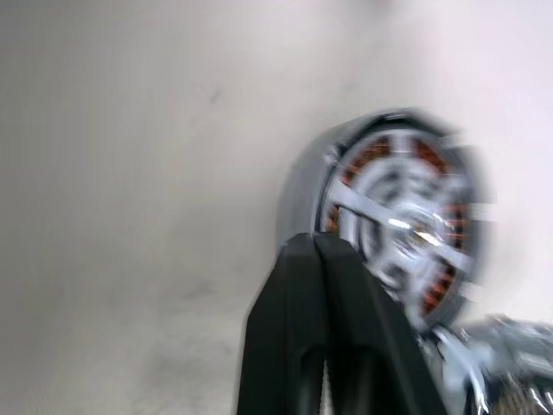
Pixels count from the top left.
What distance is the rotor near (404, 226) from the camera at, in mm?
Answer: About 126 millimeters.
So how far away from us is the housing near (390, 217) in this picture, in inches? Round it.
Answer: About 5 inches.
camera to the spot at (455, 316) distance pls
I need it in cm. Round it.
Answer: About 14 centimeters.
